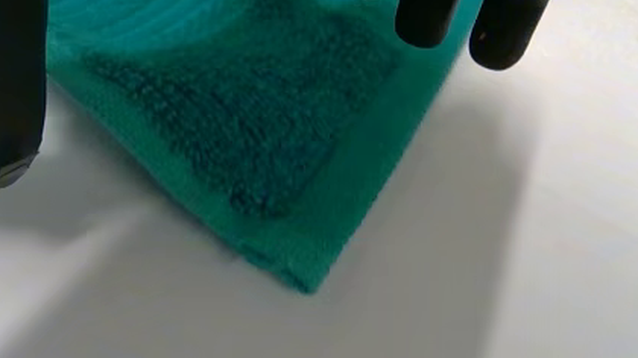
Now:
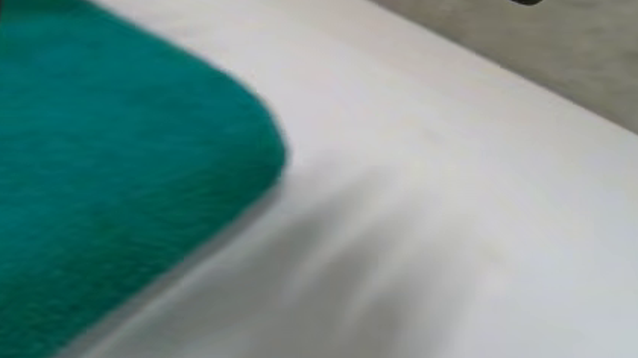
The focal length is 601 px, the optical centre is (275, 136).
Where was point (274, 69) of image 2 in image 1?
out of view
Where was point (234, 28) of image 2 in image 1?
out of view
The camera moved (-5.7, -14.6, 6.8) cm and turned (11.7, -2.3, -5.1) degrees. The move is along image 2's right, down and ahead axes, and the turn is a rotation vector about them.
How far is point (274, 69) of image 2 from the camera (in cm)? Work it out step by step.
Match in image 1: out of view, so can't triangulate
Depth by eye ≈ 41.5 cm
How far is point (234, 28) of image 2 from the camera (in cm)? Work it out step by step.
Match in image 1: out of view, so can't triangulate
Depth by eye ≈ 46.3 cm
